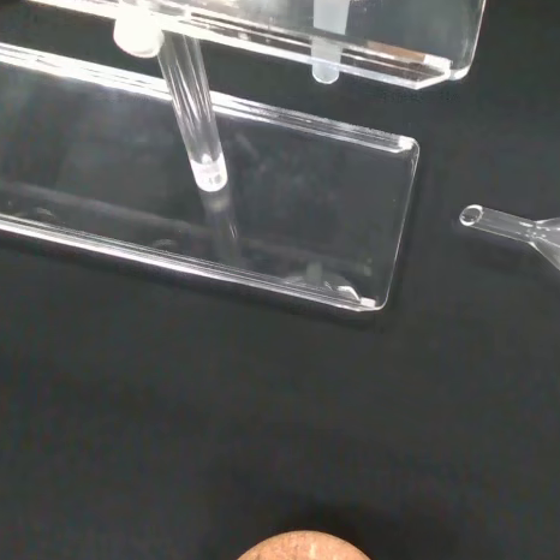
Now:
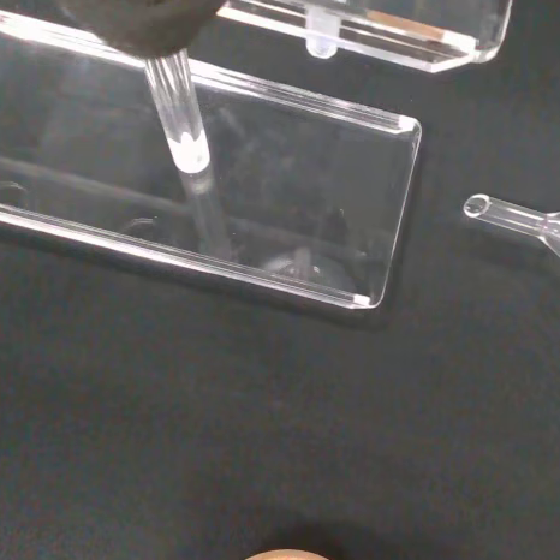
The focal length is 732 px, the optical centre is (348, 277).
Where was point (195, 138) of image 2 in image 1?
[214, 160]
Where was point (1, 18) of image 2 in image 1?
[39, 58]
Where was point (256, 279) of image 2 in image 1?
[272, 285]
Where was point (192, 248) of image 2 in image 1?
[213, 258]
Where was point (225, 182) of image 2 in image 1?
[241, 200]
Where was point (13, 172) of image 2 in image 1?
[50, 195]
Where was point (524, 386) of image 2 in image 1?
[520, 380]
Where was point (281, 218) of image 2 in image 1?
[293, 231]
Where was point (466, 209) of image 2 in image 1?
[462, 219]
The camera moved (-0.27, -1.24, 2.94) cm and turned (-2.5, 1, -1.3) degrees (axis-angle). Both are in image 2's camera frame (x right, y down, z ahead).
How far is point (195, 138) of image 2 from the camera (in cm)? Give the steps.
Same point in image 1: (214, 160)
Lens distortion: small
With the camera's turn undone = (214, 160) rotated by (2.5, -1, 1.3) degrees = (203, 123)
Disparity in y = 123 − 138 = -15 px
Pixels from centre = 123 − 277 = -154 px
Depth = (focal length × move down − pixels from centre × move ahead) ÷ disparity = (732 × (-1.24) − (-154) × 2.94) ÷ (-15) = (-907.68 − (-452.76)) ÷ (-15) = -454.92 ÷ (-15) = 30.3 cm
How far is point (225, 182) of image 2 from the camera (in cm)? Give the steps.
Same point in image 1: (241, 200)
Lens distortion: small
With the camera's turn undone = (241, 200) rotated by (2.5, -1, 1.3) degrees = (229, 165)
Disparity in y = 165 − 182 = -17 px
Pixels from centre = 165 − 277 = -112 px
Depth = (focal length × move down − pixels from centre × move ahead) ÷ disparity = (732 × (-1.24) − (-112) × 2.94) ÷ (-17) = (-907.68 − (-329.28)) ÷ (-17) = -578.4 ÷ (-17) = 34.0 cm
